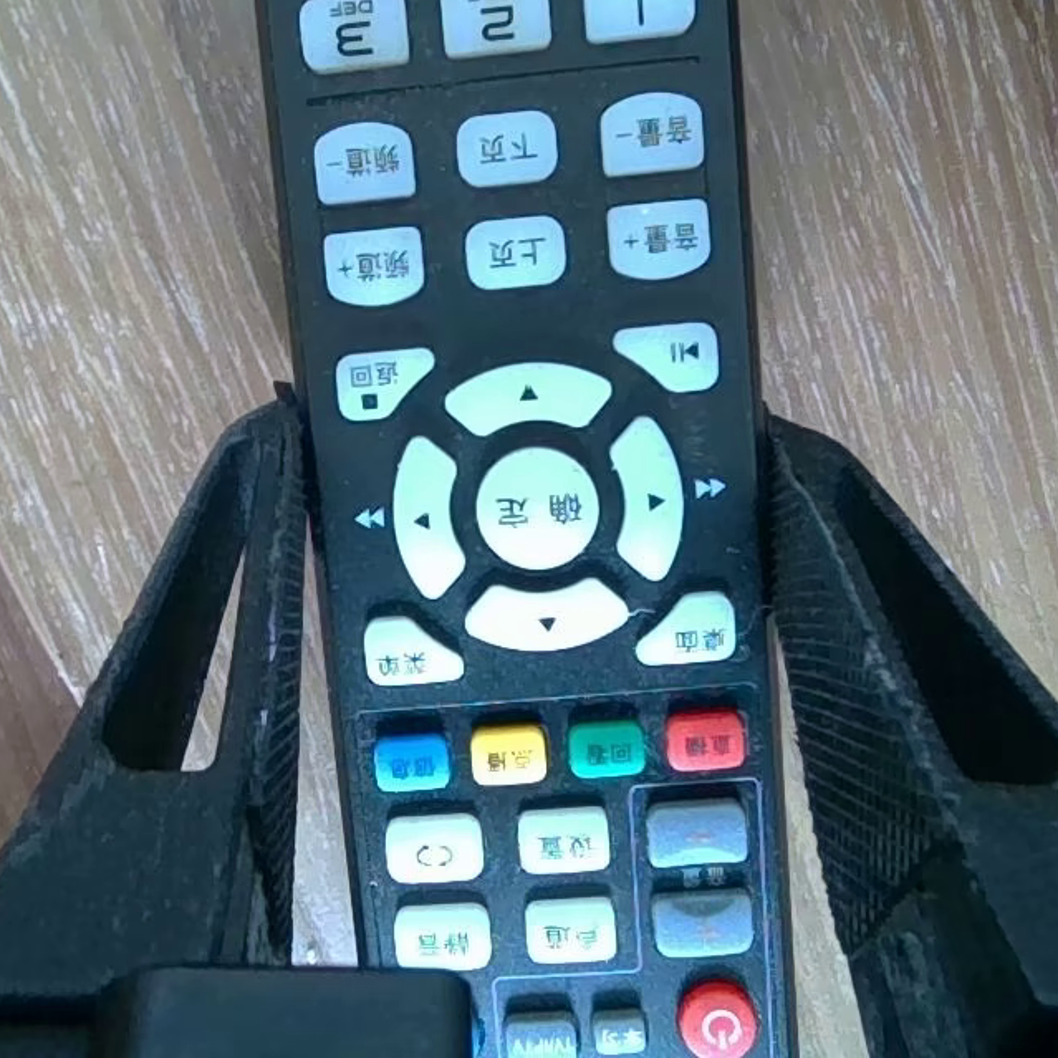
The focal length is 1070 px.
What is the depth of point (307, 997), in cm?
5.9
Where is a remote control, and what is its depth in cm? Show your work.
Position in the image: (495, 0)
Edge pixels: (312, 475), (755, 446)
Apparent size = sqrt((755 - 312)**2 + (475 - 446)**2) = 444 px
Physical size ~ 4.7 cm
Distance from the camera = focal length * physical size / apparent size = 1070 * 4.7 / 444 = 11.3 cm
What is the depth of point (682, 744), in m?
0.11
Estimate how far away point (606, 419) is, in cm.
11.2
